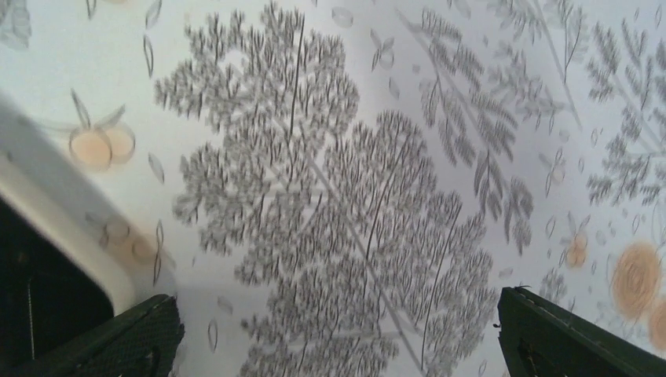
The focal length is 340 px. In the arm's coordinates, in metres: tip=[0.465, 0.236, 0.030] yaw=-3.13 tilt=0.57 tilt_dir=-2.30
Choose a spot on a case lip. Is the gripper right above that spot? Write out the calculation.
Case lip: pixel (21, 194)
Spot straight below the gripper: (318, 290)
Error right in the picture ≈ -0.078 m
Error up in the picture ≈ 0.034 m
Picture right, in the arm's axes = (cos(yaw), sin(yaw)) = (cos(-3.13), sin(-3.13)) = (-1.000, -0.012)
Picture up, in the arm's axes = (-sin(yaw), cos(yaw)) = (0.012, -1.000)
Move = error right × picture right + error up × picture up = -0.078 × (-1.000, -0.012) + 0.034 × (0.012, -1.000) = (0.078, -0.033) m
Goal = tip + move = (0.465, 0.236) + (0.078, -0.033) = (0.543, 0.203) m
Length of the move = √(0.078² + (-0.033)²) = 0.085 m
Lined up (within 0.02 m)? 0.085 ≥ 0.02, so no
